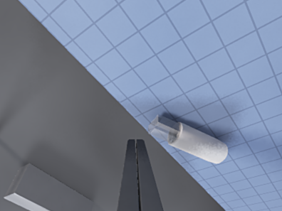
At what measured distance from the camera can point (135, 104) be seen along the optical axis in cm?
13.3

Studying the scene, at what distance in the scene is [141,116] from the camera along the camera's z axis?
13.9 cm

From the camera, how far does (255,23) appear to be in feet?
0.322

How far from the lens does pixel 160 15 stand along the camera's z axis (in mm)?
98

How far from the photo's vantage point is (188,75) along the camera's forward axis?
0.385ft

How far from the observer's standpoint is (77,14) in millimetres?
100

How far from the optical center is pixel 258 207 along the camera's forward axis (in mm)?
206
